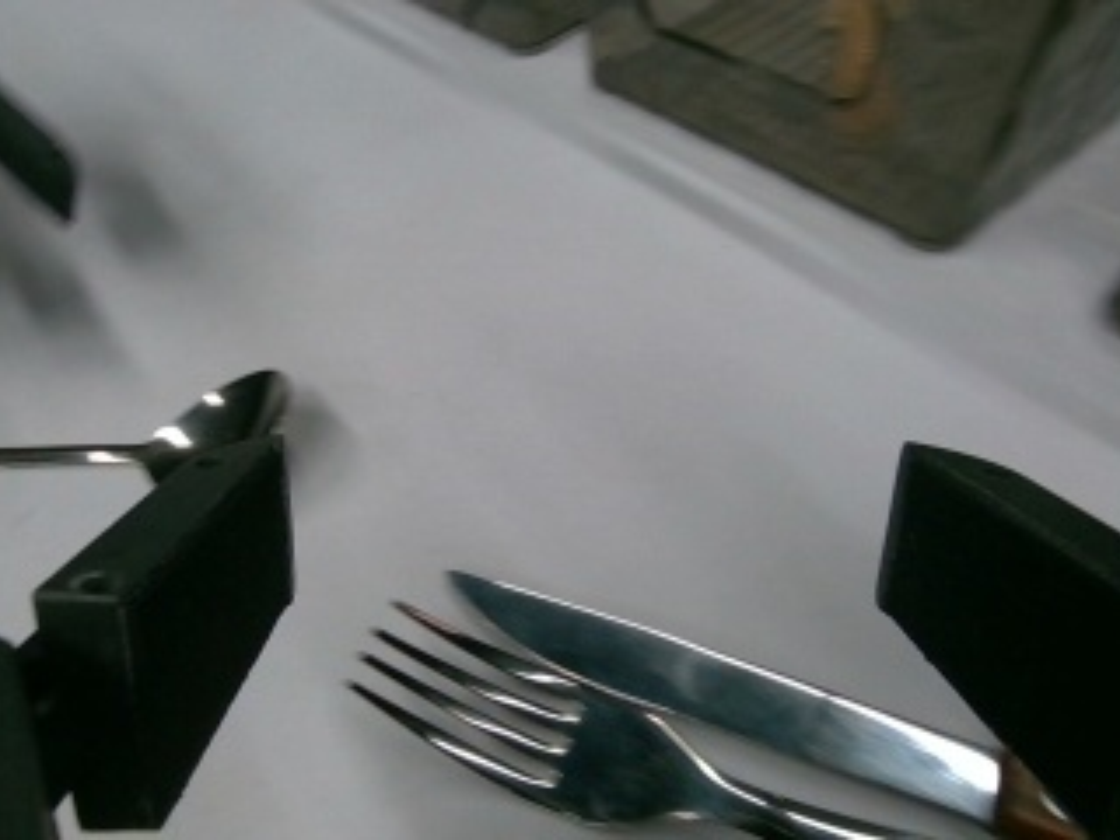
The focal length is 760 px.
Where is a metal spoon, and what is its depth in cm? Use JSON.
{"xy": [236, 411], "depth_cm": 19.3}
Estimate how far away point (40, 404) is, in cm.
22.5
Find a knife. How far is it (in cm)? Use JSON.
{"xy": [631, 659], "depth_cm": 15.1}
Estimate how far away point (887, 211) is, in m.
0.212
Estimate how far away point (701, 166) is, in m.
0.247
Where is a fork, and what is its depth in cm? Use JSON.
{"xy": [621, 775], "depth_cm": 13.9}
